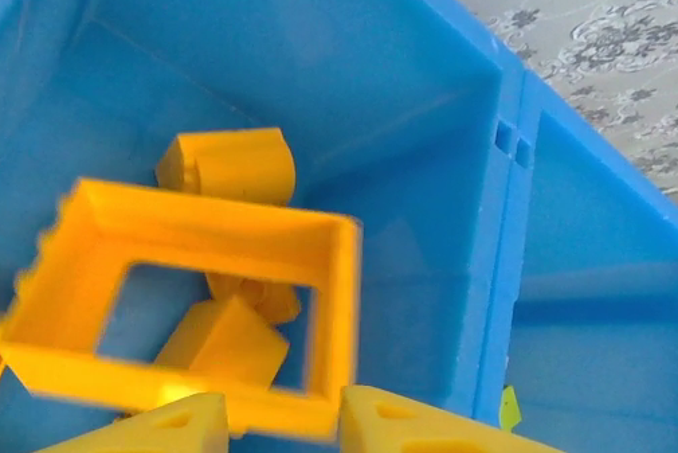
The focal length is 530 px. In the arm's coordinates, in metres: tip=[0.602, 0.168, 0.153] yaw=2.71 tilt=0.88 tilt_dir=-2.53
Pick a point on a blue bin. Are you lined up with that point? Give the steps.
Blue bin: at (249, 12)
Going straight down, the gripper lands at: (225, 406)
Offset right in the image ≈ 0.025 m
Offset up in the image ≈ 0.134 m
Image right, in the arm's axes = (cos(yaw), sin(yaw)) = (cos(2.71), sin(2.71)) = (-0.908, 0.418)
Image up, in the arm's axes = (-sin(yaw), cos(yaw)) = (-0.418, -0.908)
Move = offset right × image right + offset up × image up = 0.025 × (-0.908, 0.418) + 0.134 × (-0.418, -0.908) = (-0.079, -0.111) m
Target = tip + move = (0.602, 0.168) + (-0.079, -0.111) = (0.523, 0.057) m
Distance to move = √((-0.079)² + (-0.111)²) = 0.136 m
Lined up (within 0.02 m)? 0.136 ≥ 0.02, so no
